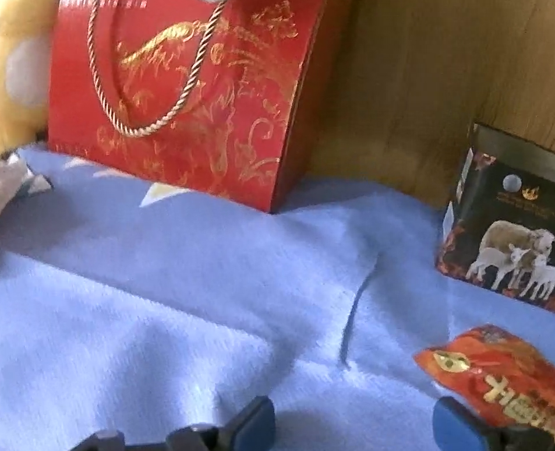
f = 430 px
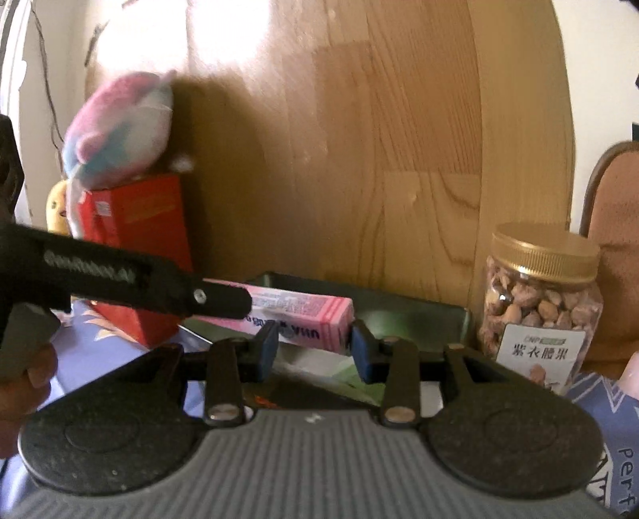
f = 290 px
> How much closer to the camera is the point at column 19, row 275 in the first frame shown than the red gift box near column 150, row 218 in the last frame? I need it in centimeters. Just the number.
9.3
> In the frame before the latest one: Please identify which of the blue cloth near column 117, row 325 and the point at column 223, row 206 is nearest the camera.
blue cloth near column 117, row 325
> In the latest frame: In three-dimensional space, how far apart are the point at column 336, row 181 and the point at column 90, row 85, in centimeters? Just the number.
56.1
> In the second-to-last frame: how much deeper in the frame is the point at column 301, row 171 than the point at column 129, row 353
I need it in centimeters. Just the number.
18.1
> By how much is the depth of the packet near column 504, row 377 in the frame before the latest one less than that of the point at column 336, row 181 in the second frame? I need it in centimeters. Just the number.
10.5
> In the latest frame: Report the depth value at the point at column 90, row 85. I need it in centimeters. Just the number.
40.2
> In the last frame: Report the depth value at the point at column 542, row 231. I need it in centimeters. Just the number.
17.4
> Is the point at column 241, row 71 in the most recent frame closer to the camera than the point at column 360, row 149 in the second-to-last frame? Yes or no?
yes
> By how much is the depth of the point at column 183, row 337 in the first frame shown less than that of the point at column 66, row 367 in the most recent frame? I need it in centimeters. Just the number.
6.9
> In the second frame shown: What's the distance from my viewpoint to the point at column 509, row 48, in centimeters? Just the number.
15.3
